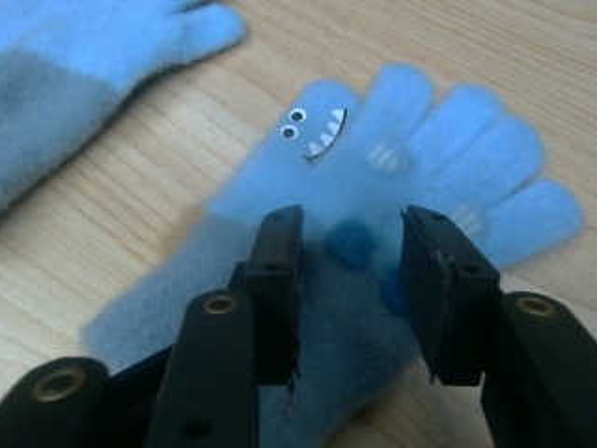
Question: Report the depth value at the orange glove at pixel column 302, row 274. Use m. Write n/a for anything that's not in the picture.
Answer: n/a

Question: shark-face glove visible? (yes/no)
Answer: Yes.

Question: I want to know how far the spot at pixel column 370, row 264 is from the spot at pixel column 181, row 105. Use m.
Answer: 0.082

